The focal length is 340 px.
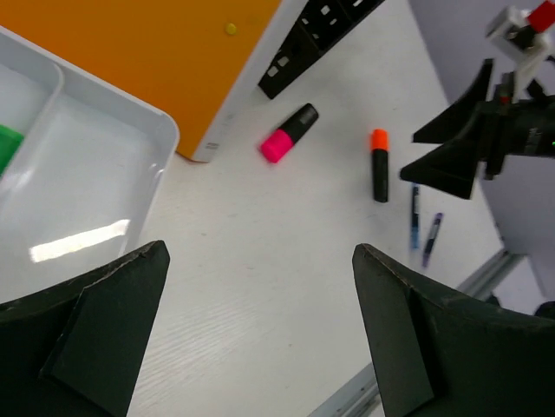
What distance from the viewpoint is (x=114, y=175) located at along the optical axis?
0.28 m

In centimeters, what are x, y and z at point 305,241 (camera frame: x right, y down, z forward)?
(3.8, 3.2, 37.9)

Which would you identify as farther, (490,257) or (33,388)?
(490,257)

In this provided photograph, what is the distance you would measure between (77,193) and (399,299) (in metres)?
0.25

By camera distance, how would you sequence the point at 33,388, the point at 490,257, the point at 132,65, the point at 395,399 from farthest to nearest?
the point at 490,257 > the point at 132,65 > the point at 395,399 > the point at 33,388

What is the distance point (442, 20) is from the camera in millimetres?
689

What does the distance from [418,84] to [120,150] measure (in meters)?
0.54

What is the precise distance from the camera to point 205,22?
254 mm

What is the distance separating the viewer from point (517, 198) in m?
0.67

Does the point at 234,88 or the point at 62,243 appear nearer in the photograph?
the point at 62,243

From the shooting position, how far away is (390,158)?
0.51m

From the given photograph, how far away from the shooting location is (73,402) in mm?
83

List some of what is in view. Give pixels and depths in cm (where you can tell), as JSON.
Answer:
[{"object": "green highlighter", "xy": [7, 146]}, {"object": "white tray", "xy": [78, 174], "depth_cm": 26.2}]

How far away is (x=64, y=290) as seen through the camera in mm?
91

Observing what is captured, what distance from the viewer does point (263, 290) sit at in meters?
0.33

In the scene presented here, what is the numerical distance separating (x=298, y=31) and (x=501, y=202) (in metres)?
0.60

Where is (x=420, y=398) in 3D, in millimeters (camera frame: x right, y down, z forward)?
(36, 45, 82)

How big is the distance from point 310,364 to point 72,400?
0.978 ft
